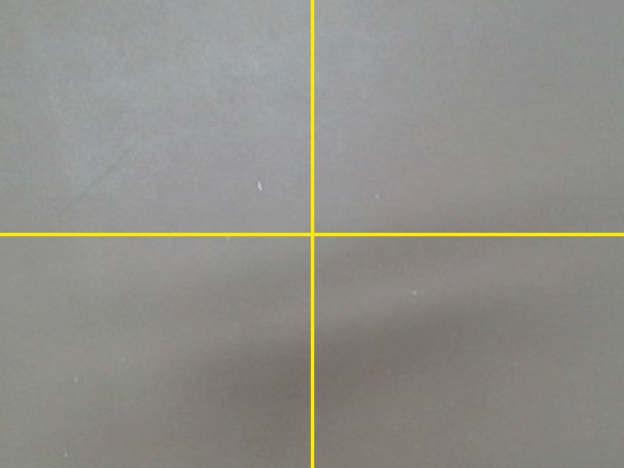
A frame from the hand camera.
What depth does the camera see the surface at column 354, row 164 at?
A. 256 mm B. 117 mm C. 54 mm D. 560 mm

D

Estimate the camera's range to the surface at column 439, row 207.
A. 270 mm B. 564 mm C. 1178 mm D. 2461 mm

B

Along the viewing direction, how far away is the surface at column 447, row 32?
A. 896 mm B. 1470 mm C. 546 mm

C

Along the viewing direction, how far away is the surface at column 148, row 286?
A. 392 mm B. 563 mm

B

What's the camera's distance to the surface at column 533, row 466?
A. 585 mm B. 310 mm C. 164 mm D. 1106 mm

A

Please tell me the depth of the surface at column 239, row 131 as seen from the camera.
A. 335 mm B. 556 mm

B

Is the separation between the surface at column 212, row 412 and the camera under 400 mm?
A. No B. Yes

A

